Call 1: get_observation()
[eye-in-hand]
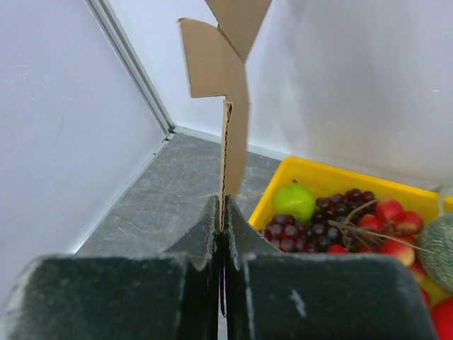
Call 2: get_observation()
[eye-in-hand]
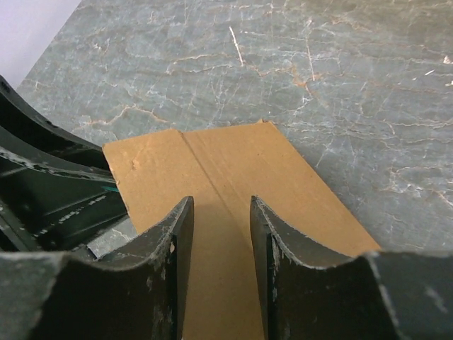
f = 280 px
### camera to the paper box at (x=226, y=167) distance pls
Looks like 18.7 centimetres.

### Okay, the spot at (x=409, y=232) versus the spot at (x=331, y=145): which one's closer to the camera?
The spot at (x=409, y=232), by the look of it.

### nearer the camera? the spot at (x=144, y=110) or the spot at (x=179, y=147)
the spot at (x=179, y=147)

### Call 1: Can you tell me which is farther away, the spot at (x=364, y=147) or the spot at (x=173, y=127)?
Looks like the spot at (x=173, y=127).

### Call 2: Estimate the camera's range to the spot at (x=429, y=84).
Somewhere near 25.0 centimetres.

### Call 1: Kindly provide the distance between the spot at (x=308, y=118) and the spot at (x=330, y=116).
Around 4.2 centimetres, point to point.

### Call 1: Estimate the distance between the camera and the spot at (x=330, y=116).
I'd say 48.2 centimetres.

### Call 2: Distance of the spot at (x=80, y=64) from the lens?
The camera is 45.9 centimetres from the spot at (x=80, y=64).

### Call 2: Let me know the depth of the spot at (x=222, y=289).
Roughly 13.2 centimetres.

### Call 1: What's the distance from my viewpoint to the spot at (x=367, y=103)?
It's about 42.6 centimetres away.

